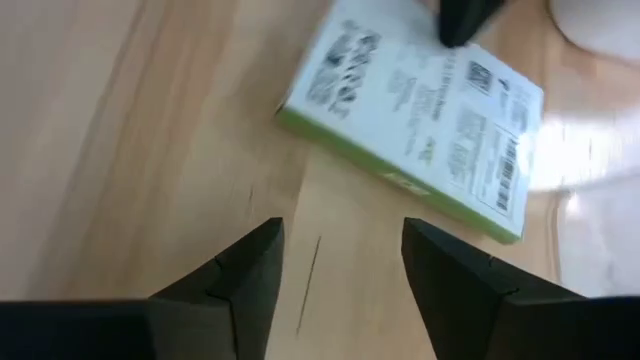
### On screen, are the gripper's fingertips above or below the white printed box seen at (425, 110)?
below

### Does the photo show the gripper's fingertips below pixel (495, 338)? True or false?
false

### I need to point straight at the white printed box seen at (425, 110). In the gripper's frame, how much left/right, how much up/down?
right 32 millimetres and up 36 millimetres

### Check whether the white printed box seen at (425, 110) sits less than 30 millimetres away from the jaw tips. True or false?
false

